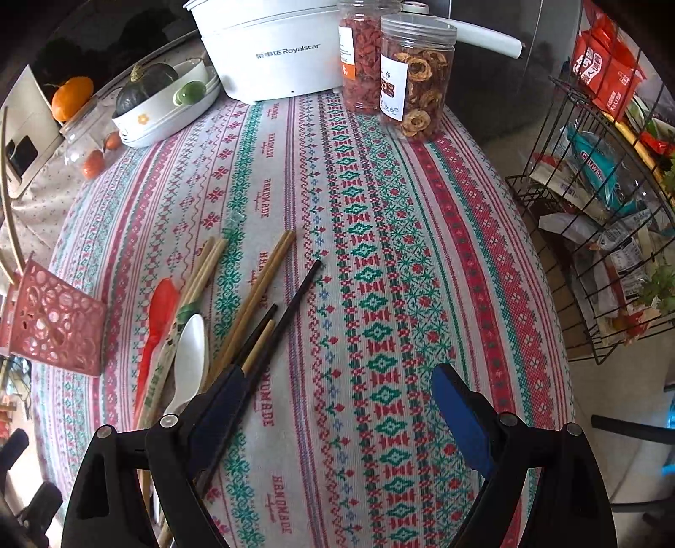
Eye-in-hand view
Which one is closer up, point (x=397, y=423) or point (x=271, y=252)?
Point (x=397, y=423).
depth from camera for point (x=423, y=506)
About 10.3 cm.
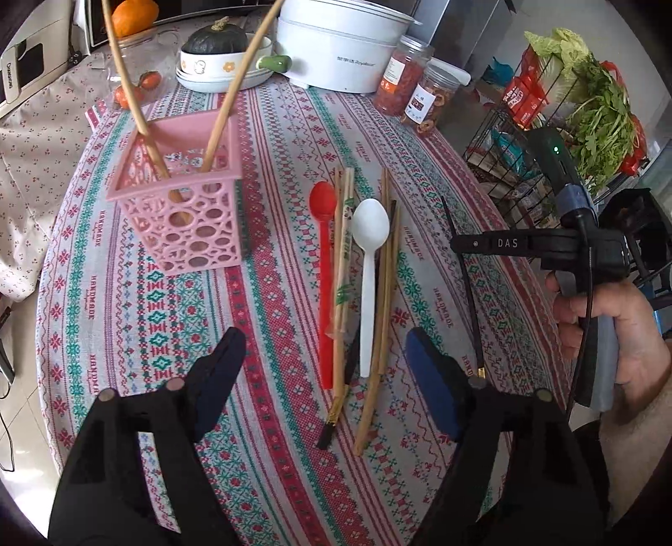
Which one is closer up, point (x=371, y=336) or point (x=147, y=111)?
Point (x=371, y=336).
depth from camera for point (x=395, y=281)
About 22.3 cm.
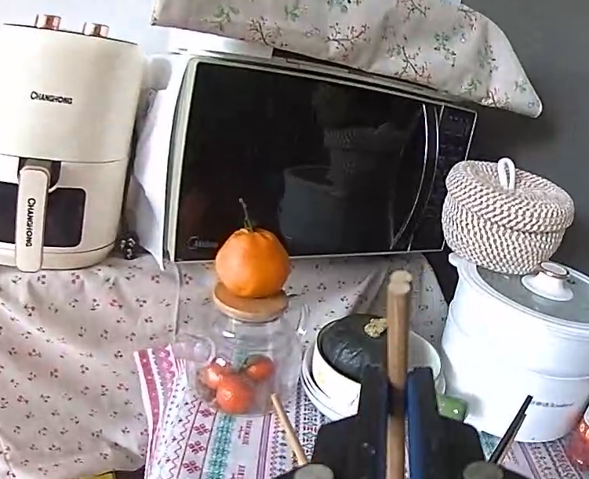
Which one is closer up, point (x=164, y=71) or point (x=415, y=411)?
Point (x=415, y=411).
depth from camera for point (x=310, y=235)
About 65.1 cm.
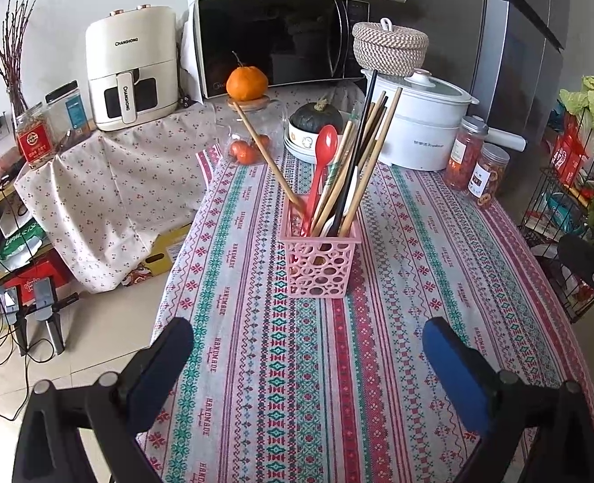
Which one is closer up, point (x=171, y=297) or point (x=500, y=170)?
Point (x=171, y=297).
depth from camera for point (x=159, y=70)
About 47.4 cm.
